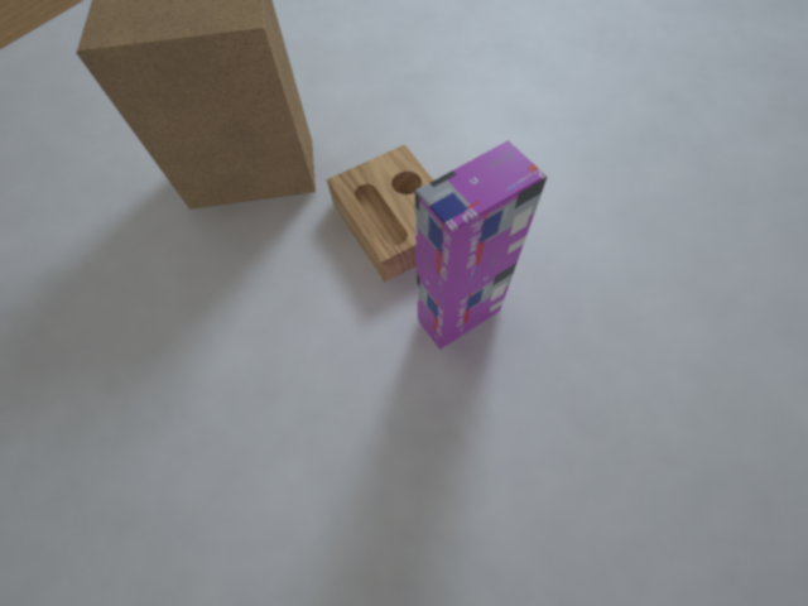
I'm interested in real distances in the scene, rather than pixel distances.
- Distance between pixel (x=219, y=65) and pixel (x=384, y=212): 141 millimetres
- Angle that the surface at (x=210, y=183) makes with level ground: 90°
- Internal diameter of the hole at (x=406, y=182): 23 millimetres
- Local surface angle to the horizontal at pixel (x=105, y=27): 0°
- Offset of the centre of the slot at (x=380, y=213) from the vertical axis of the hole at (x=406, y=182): 35 millimetres
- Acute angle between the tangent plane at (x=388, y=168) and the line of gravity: 90°
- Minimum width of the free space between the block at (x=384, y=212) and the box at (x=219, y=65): 18 millimetres
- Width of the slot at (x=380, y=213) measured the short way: 17 millimetres
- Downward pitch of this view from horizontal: 63°
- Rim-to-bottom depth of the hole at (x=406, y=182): 19 millimetres
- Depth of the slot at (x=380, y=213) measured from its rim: 10 millimetres
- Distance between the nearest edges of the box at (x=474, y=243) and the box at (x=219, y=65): 146 millimetres
